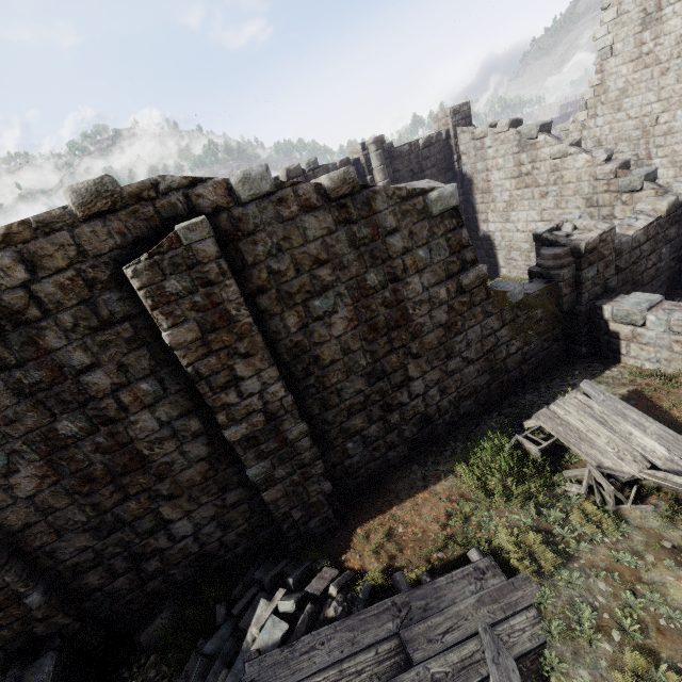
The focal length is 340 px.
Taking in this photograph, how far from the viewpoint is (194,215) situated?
17.1 feet

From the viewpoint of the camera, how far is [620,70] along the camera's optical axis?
46.5 ft

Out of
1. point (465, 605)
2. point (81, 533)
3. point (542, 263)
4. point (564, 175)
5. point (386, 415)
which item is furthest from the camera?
point (564, 175)

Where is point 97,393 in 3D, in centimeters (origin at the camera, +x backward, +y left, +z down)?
(-536, 382, 83)

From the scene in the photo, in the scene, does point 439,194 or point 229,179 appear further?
point 439,194

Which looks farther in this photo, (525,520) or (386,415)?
(386,415)

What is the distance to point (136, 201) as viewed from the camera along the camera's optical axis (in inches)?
192

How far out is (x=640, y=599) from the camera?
4762 millimetres

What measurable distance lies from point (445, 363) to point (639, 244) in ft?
24.0

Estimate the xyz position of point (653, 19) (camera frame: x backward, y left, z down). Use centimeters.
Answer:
(-1259, -1155, -1187)

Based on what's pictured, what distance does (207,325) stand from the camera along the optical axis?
536 centimetres

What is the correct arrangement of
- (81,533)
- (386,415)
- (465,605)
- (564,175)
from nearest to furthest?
(465,605) → (81,533) → (386,415) → (564,175)

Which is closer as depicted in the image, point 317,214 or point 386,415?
point 317,214

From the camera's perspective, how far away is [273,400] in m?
6.18

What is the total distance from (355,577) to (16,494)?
5.83 m

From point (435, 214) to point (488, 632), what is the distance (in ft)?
22.7

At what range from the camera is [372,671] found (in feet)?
14.0

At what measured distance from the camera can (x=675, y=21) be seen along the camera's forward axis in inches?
476

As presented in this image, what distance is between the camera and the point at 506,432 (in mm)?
8406

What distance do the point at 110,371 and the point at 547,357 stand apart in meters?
10.5

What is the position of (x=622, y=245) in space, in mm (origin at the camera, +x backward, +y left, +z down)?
(-9695, -8014, -2712)

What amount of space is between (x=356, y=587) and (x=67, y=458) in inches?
210

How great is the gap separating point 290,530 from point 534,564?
4568 mm
